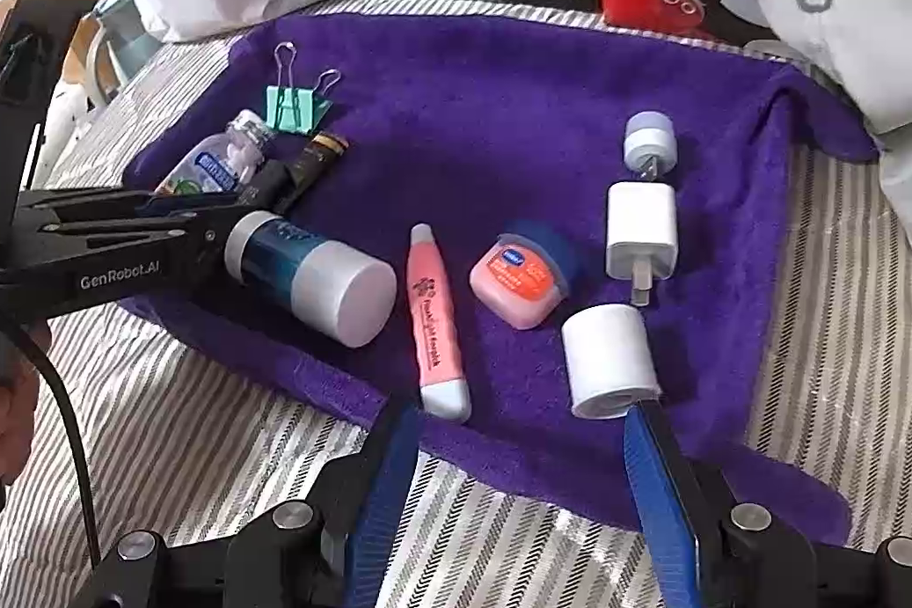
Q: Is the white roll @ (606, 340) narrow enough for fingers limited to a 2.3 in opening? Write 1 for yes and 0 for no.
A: 1
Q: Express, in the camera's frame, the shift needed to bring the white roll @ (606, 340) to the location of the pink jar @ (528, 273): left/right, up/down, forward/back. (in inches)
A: 1.0 in left, 0.9 in up, 1.1 in forward
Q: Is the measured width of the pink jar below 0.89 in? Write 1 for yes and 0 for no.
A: 0
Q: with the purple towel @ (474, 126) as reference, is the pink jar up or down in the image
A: Down
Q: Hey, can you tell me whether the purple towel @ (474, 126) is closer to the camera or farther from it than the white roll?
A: Farther
